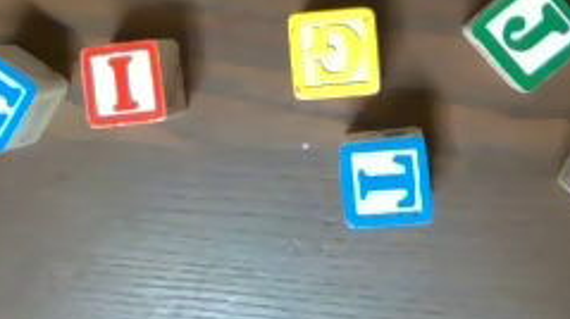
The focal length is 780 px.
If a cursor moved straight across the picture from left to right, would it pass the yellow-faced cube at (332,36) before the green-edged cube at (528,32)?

yes

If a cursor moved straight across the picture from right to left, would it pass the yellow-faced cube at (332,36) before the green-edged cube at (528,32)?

no

